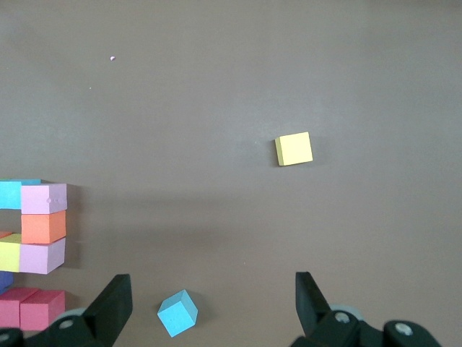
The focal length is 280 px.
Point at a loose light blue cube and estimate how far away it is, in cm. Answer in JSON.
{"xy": [178, 313], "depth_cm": 58.7}
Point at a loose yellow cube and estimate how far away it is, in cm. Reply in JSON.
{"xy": [294, 149], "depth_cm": 55.5}
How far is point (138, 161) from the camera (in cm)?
62.8
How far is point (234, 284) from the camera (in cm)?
64.1
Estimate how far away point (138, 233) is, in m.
0.637
